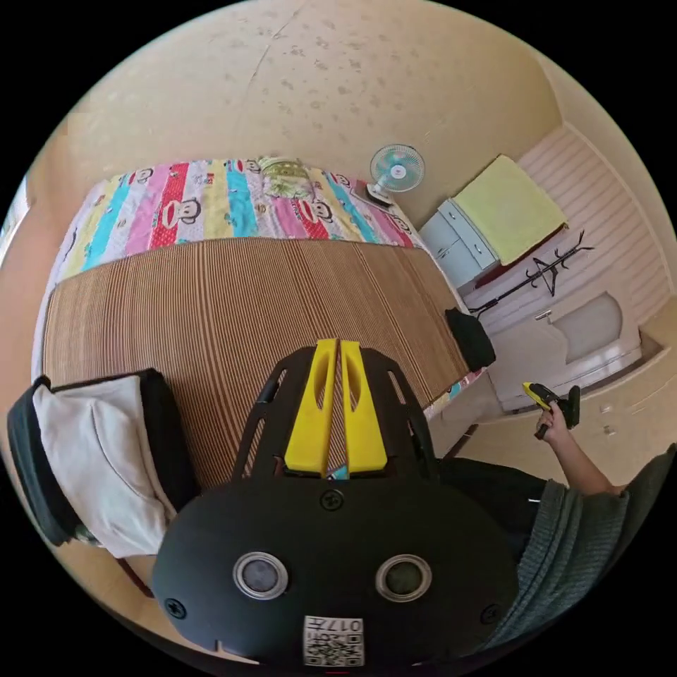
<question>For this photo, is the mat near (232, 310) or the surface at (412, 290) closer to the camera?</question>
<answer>mat near (232, 310)</answer>
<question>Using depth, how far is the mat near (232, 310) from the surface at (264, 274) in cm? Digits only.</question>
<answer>19.3</answer>
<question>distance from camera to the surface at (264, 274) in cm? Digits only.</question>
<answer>67.9</answer>
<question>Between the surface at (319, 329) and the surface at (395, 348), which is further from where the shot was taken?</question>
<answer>surface at (395, 348)</answer>
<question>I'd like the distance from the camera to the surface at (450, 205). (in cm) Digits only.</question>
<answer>191.6</answer>
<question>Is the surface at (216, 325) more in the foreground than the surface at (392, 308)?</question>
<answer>yes</answer>
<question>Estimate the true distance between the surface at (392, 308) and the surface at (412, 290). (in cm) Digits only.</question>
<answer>24.5</answer>
